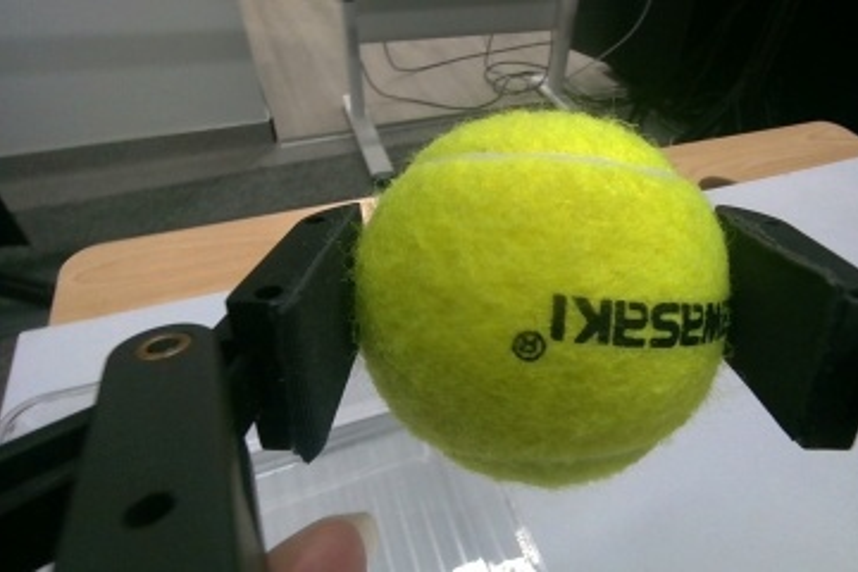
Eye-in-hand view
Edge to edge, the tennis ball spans 6.7 cm.
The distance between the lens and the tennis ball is 8.0 cm.
